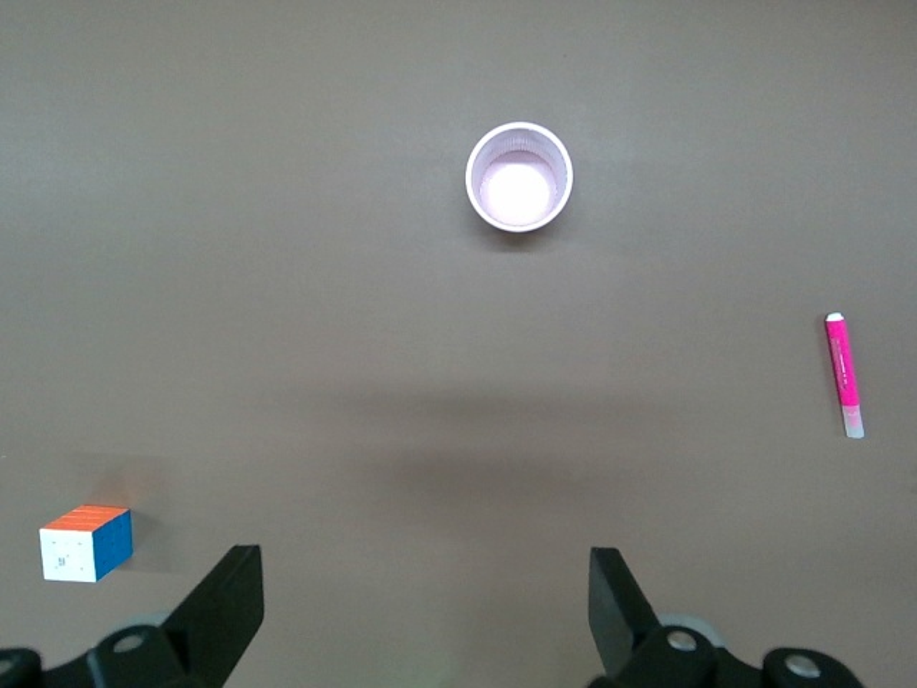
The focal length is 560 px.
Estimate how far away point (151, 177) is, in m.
0.585
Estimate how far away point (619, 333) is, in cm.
57.4
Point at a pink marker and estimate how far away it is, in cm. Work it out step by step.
Position in the image: (846, 376)
Edge pixels: (833, 312), (856, 438)
Size in pixels = √((856 - 833)² + (438 - 312)²) = 128 px
True size ≈ 13.6 cm
Distance = focal length · true size / size in pixels = 560 · 13.6 / 128 = 59.5 cm
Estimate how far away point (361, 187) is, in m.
0.570
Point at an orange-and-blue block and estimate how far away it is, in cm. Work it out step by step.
Position in the image: (88, 543)
Edge pixels: (86, 505), (86, 581)
Size in pixels = 581 - 505 = 76 px
True size ≈ 8.6 cm
Distance = focal length · true size / size in pixels = 560 · 8.6 / 76 = 63.4 cm
